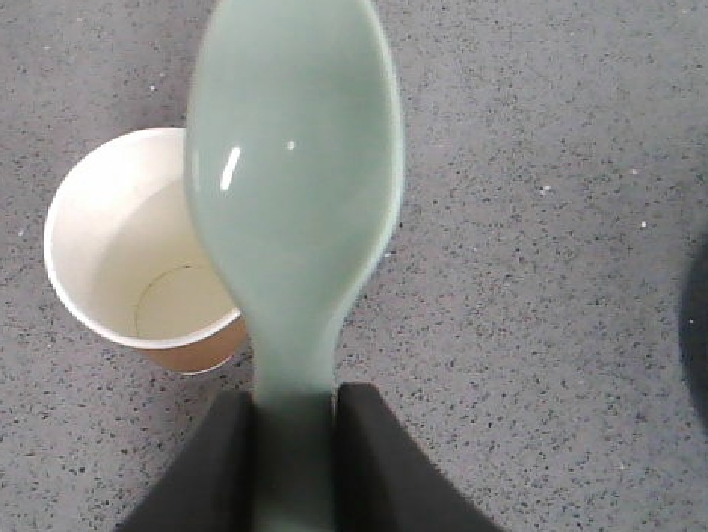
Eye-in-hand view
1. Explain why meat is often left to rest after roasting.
Resting helps the meat hold on to its juices when it is cut.
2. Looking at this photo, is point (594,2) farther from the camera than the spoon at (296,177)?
yes
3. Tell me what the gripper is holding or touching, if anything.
The gripper is holding a pale green spoon by its handle.
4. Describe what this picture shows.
A pale green spoon is held up close to the camera above a speckled grey surface, with an empty paper cup behind it and part of a dark object at the right edge.
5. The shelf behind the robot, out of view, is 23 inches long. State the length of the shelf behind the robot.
23 inches
